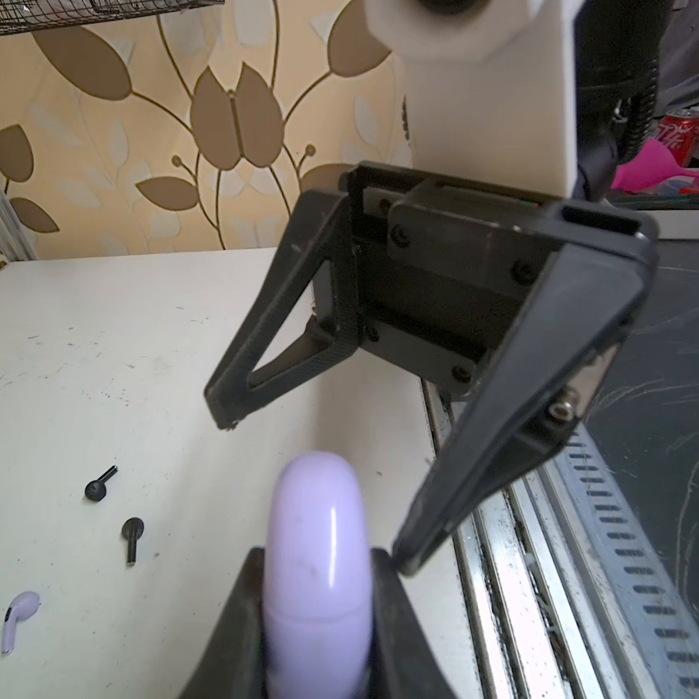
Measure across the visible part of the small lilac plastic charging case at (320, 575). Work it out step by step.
Actual size ≈ 2.0 cm
Edges: (264, 575), (370, 575)
Size in the image = 370 − 264 = 106 px
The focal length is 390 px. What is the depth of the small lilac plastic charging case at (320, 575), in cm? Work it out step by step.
Distance = focal length × actual size / size in the image = 390 × 2.0 / 106 = 7.4 cm
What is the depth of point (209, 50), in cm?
57.4
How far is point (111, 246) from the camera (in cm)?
77.1
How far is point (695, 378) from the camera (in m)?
0.374
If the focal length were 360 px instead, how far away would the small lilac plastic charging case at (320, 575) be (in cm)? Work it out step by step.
Distance = focal length × actual size / size in the image = 360 × 2.0 / 106 = 6.8 cm
